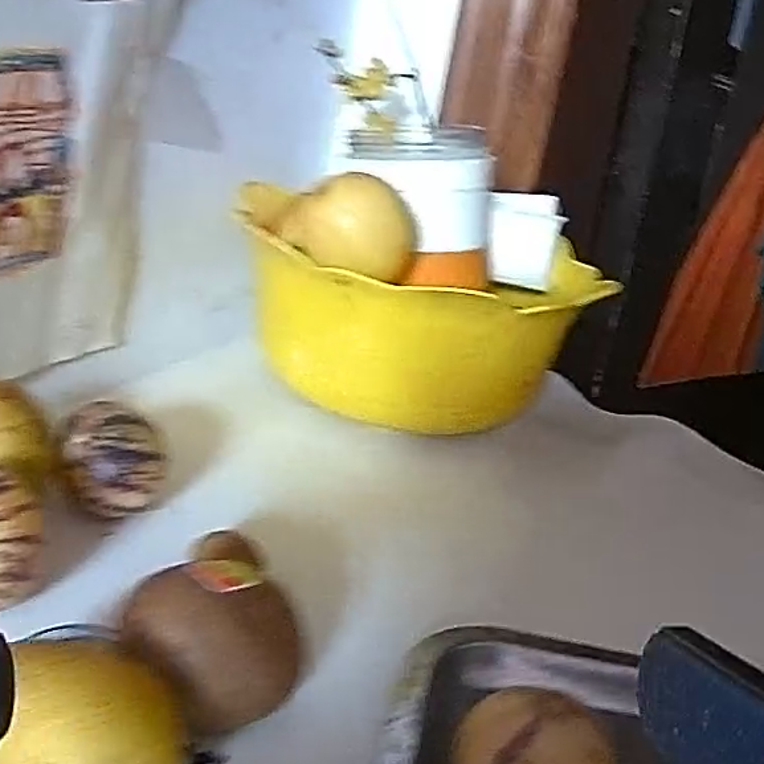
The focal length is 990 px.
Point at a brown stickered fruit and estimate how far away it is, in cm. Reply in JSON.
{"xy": [215, 645], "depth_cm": 28.4}
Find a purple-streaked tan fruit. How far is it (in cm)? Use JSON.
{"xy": [532, 758], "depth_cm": 26.9}
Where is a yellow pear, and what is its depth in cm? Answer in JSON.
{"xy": [86, 744], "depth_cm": 23.1}
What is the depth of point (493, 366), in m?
0.502
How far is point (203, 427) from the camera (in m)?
0.504
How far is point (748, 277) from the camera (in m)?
1.004
